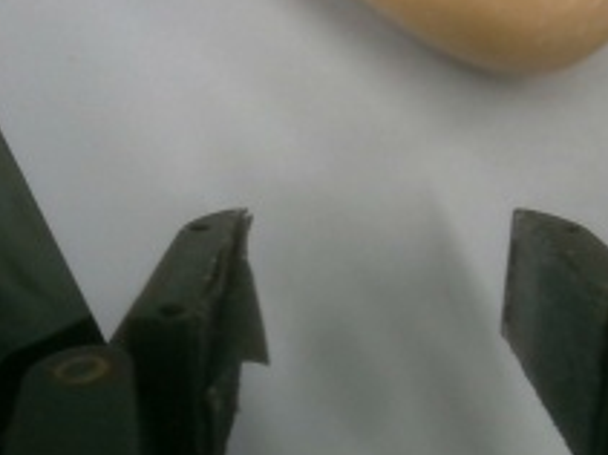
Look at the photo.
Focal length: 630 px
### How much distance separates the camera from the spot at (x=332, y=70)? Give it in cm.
Looks like 13.0 centimetres.

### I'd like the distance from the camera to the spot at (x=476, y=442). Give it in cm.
About 13.4 centimetres.

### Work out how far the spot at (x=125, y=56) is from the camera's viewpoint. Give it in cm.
Around 12.9 centimetres.

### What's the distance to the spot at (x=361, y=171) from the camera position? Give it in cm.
About 13.1 centimetres.

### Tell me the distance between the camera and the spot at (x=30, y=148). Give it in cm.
Around 13.0 centimetres.

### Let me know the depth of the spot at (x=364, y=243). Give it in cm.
Around 13.2 centimetres.

